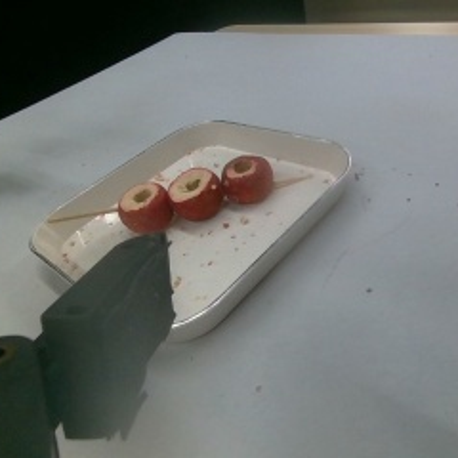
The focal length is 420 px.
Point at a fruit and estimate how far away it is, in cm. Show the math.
Position in the image: (249, 170)
Opposite edges: (222, 179), (271, 179)
Apparent size = 271 - 222 = 49 px
Actual size: about 2.8 cm
Depth = focal length * actual size / apparent size = 420 * 2.8 / 49 = 24.0 cm
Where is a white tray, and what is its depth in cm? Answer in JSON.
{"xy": [226, 250], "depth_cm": 21.2}
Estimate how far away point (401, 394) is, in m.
0.140
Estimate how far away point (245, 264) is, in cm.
20.1
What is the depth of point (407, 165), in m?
0.240
